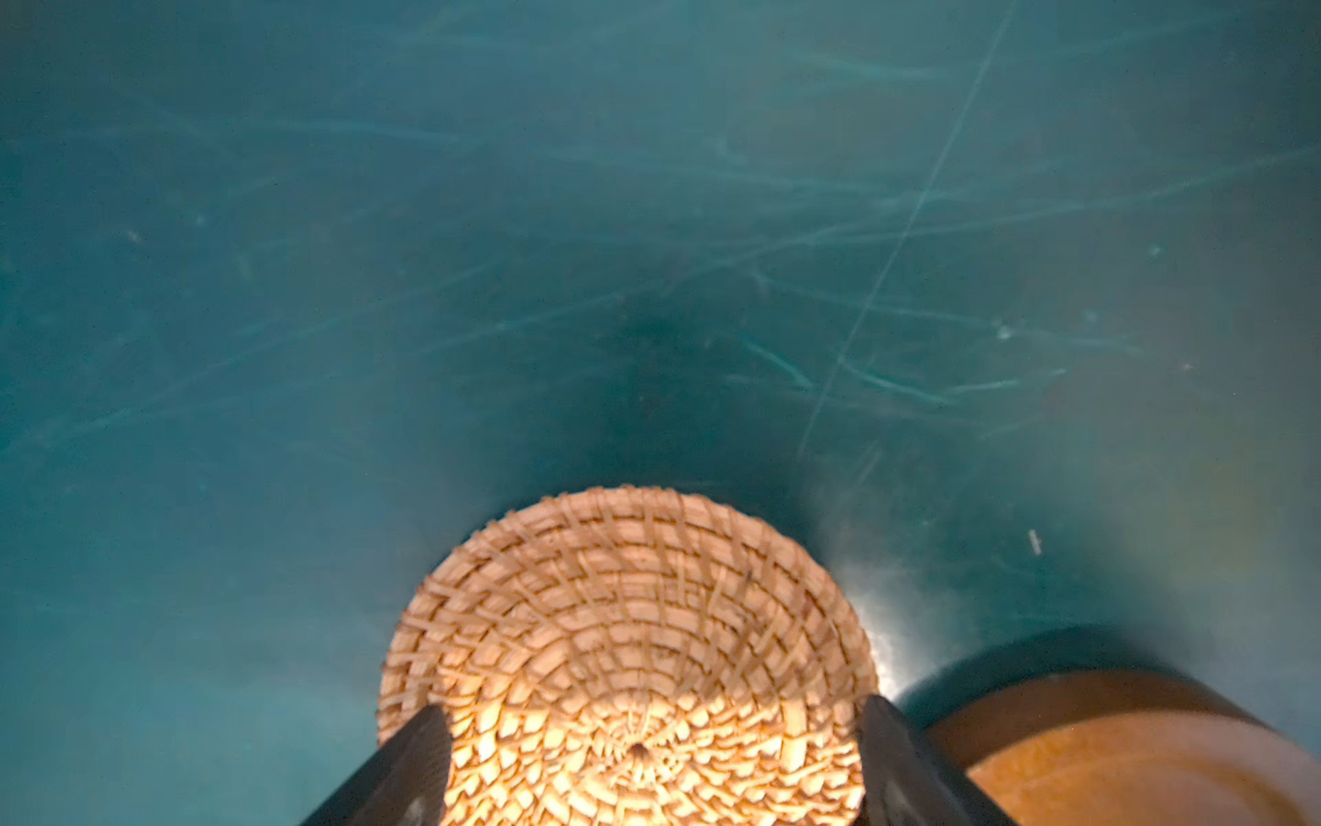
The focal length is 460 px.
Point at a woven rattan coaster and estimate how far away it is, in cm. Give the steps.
Position in the image: (640, 652)
Opposite edges: (387, 656), (870, 656)
Apparent size = 870 − 387 = 483 px
Physical size ≈ 9.0 cm
Depth = focal length × physical size / apparent size = 460 × 9.0 / 483 = 8.6 cm
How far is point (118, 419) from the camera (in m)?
0.087
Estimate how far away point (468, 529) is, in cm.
9.2
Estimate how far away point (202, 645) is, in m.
0.099
